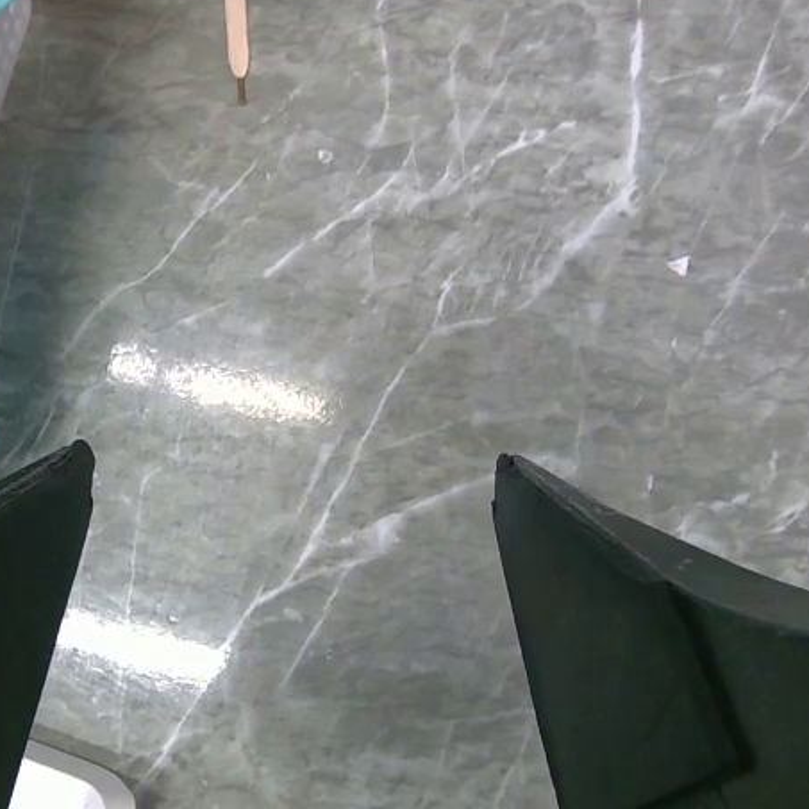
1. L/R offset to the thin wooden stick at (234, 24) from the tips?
It comes to 0.040 m left.
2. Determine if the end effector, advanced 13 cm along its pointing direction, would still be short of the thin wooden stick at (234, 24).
Yes.
